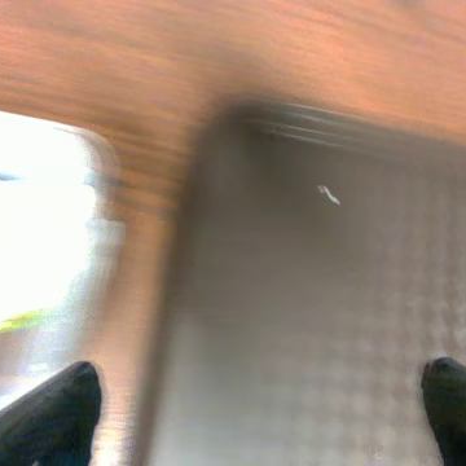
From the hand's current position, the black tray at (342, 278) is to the right.
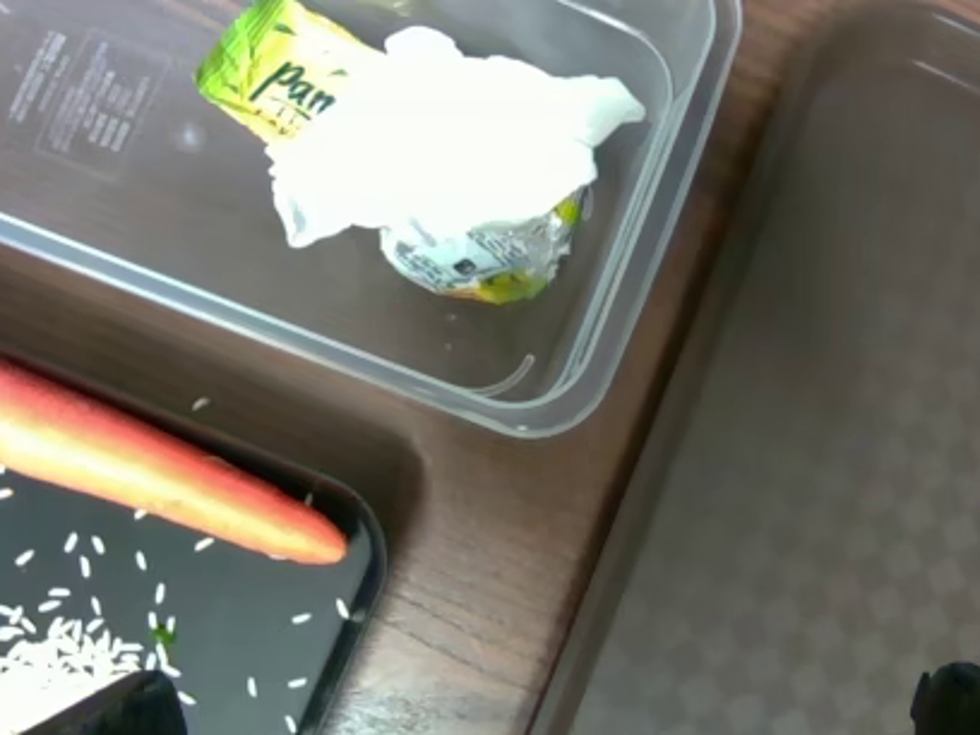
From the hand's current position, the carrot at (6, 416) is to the left.
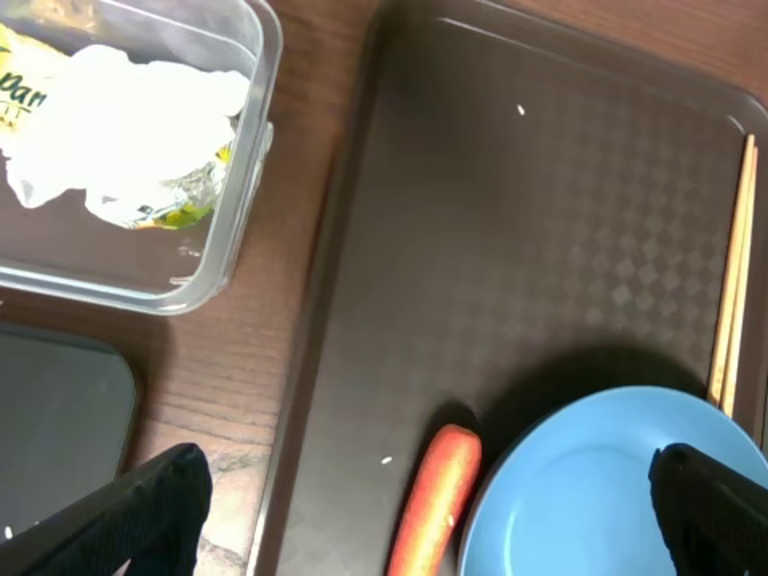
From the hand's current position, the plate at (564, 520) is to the right.
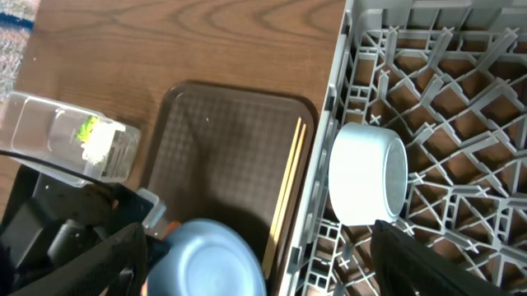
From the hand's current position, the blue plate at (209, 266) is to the left.
